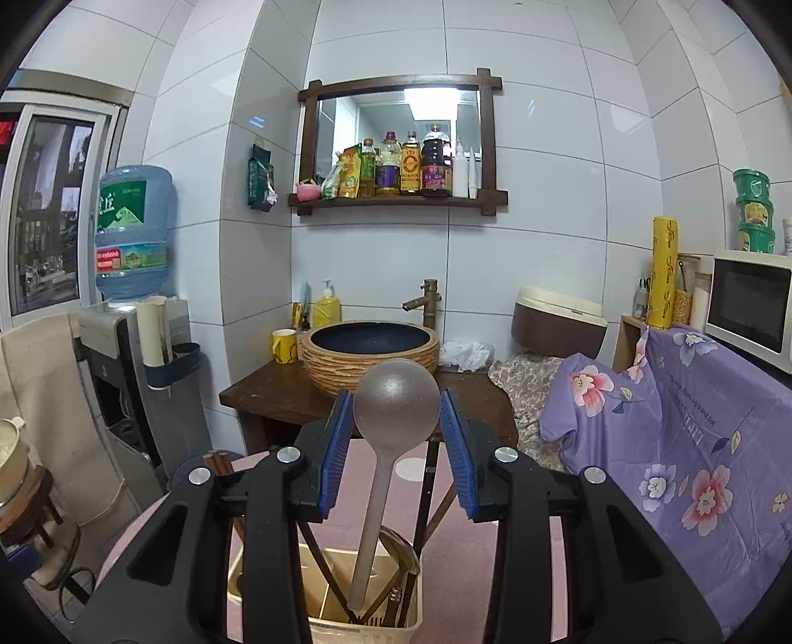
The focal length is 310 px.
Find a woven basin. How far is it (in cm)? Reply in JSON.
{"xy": [339, 354], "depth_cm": 68.8}
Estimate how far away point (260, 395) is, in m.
0.761
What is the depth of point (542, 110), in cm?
82.6
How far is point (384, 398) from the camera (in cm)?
11.7
